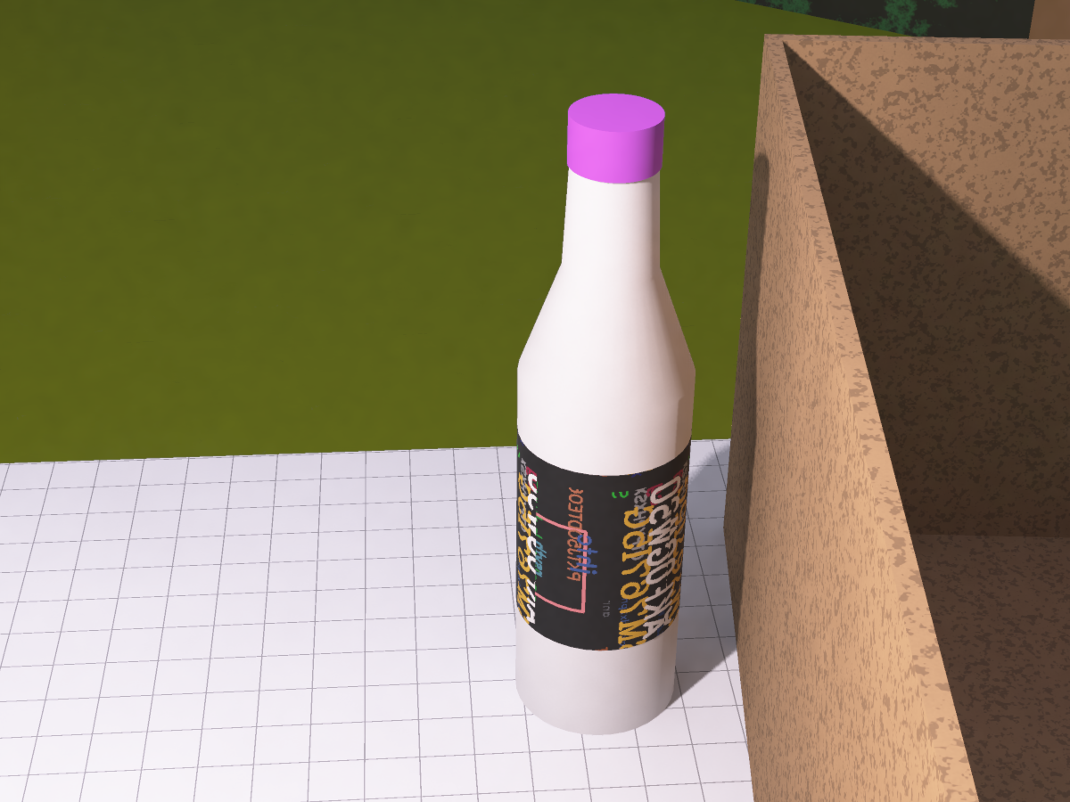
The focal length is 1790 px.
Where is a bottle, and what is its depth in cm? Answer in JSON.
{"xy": [604, 443], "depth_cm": 58.5}
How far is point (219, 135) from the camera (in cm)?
317.4
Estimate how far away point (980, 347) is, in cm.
70.5
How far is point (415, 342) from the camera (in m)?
2.568
